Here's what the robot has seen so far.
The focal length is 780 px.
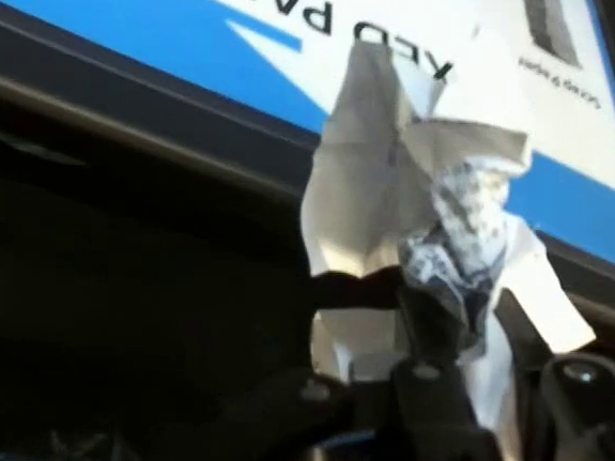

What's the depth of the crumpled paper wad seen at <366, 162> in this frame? Approximately 6.6 in
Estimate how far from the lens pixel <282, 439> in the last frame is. Approximately 4.5 in
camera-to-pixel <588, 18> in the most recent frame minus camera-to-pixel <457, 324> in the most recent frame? Approximately 8.9 in
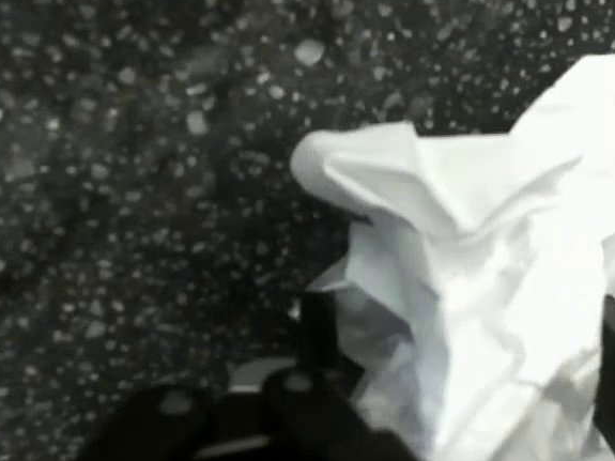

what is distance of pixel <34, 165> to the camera Approximately 5.4 in
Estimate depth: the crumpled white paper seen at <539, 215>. Approximately 5.5 in
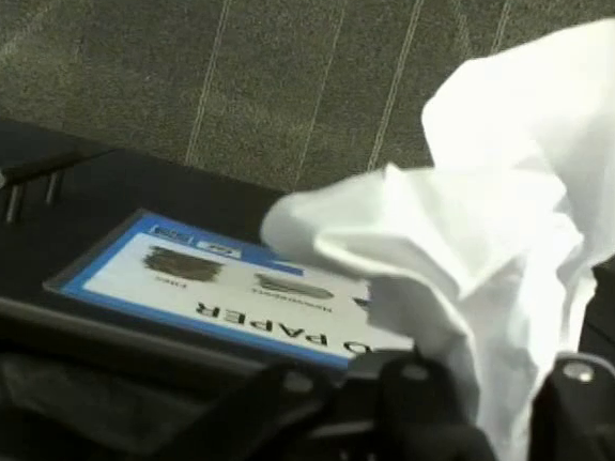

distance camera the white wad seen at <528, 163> Approximately 5.7 in
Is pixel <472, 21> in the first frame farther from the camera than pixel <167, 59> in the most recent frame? No
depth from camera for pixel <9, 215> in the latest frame Approximately 17.7 in
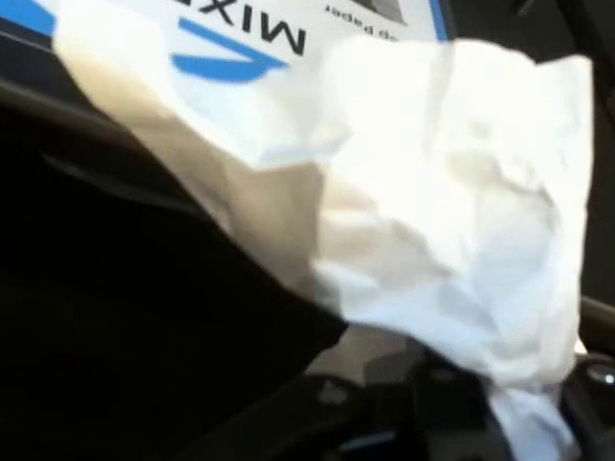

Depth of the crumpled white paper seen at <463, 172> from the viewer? Approximately 5.0 in
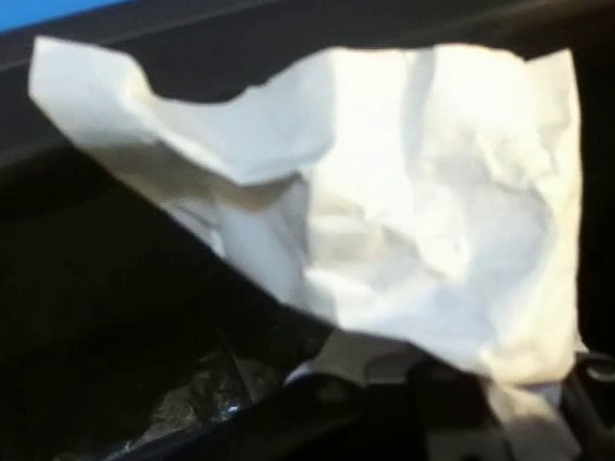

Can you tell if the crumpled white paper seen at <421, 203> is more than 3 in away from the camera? Yes
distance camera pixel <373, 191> Approximately 4.7 in
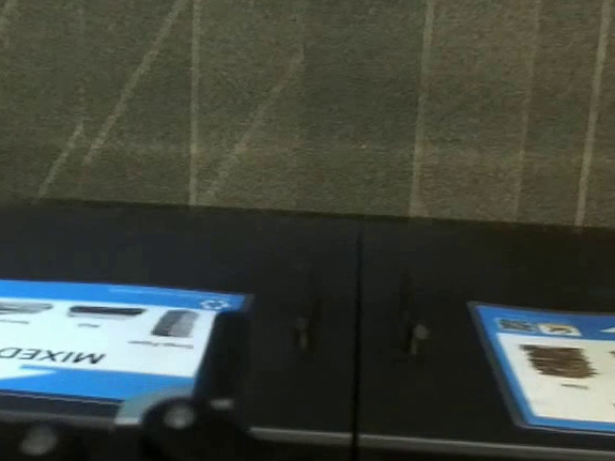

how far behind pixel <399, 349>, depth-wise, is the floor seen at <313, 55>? Approximately 19.1 in
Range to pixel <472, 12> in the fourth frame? Approximately 14.8 in
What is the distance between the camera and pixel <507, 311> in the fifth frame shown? Approximately 4.9 in
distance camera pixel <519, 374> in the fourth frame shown Approximately 5.0 in
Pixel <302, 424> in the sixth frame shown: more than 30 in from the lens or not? No
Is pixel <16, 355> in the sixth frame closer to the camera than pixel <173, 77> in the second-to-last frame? No
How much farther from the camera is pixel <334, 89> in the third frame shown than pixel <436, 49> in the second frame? 32.4 in
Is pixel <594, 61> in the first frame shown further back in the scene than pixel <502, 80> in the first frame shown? Yes
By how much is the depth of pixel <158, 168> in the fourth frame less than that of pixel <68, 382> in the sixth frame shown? 10.3 in
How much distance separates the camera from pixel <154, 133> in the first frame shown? Approximately 8.2 in
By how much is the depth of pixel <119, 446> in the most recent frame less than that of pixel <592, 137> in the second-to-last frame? 6.1 in
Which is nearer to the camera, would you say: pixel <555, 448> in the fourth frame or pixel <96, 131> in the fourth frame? Pixel <555, 448> in the fourth frame
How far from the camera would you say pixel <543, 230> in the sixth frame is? Approximately 38.8 in
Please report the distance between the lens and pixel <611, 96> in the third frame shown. Approximately 5.7 in
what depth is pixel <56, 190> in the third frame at Approximately 21.1 in
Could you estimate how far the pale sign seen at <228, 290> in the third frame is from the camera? Approximately 17.2 in
